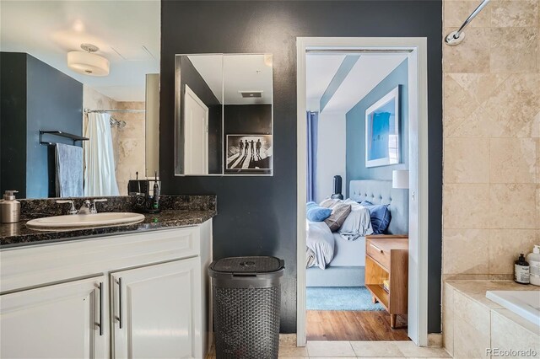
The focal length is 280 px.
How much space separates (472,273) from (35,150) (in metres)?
2.93

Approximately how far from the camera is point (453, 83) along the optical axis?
6.30 feet

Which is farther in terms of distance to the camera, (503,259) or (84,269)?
(503,259)

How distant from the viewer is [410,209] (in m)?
2.03

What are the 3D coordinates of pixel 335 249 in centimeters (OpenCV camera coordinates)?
(67, 72, 283)

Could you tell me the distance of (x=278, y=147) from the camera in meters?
1.96

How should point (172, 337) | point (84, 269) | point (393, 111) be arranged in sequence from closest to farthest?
point (84, 269)
point (172, 337)
point (393, 111)

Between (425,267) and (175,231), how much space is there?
66.4 inches

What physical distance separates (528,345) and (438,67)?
169 centimetres

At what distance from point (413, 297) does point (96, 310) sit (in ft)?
6.45

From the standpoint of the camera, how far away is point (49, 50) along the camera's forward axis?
1749 mm

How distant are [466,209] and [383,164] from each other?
1.58 m

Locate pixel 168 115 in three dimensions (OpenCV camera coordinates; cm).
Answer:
(-72, -45, 196)

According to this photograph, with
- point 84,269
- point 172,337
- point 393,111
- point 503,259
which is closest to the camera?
point 84,269

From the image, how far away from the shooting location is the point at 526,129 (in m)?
1.89

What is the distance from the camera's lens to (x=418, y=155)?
1940 mm

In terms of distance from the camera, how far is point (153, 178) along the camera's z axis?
194 centimetres

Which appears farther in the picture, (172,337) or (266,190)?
(266,190)

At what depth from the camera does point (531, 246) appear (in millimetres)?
1894

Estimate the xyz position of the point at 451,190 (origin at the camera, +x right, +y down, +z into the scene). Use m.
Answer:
(1.26, 0.07, 1.92)

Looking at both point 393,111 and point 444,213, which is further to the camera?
point 393,111

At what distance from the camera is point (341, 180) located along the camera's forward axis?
5.50 metres

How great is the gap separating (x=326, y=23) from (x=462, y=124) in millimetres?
1173
